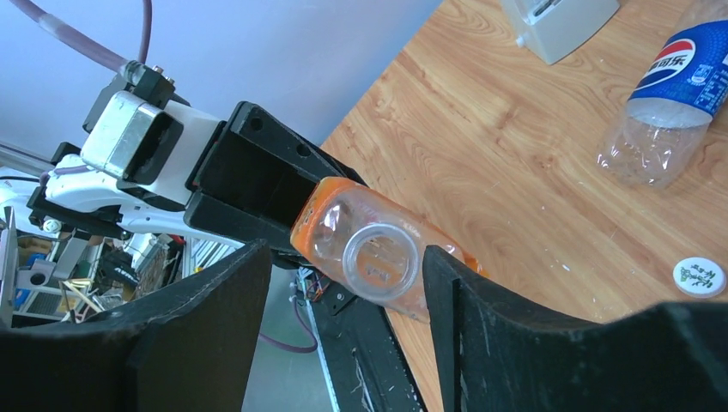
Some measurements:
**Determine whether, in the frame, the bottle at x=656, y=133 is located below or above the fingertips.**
above

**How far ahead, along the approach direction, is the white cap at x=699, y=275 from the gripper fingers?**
56 millimetres

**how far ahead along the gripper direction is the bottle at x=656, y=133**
159 millimetres

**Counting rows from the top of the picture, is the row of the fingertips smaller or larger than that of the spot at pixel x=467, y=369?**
smaller

